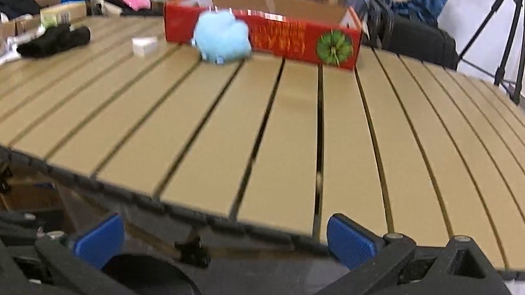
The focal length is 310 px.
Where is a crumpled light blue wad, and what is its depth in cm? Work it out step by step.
Location: (222, 37)
Edges: (191, 41), (248, 31)
Apparent size = sqrt((248 - 191)^2 + (41 - 31)^2) = 58 px
Actual size ≈ 8.8 cm
Distance = focal length * actual size / apparent size = 310 * 8.8 / 58 = 47.0 cm
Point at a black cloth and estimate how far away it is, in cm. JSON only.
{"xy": [54, 41], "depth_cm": 47.9}
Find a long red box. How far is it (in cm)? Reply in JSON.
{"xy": [285, 36], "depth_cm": 46.6}
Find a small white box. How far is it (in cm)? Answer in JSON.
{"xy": [145, 46], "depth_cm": 47.0}
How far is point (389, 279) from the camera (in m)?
0.068
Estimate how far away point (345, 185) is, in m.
0.247
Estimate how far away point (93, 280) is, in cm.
6.4
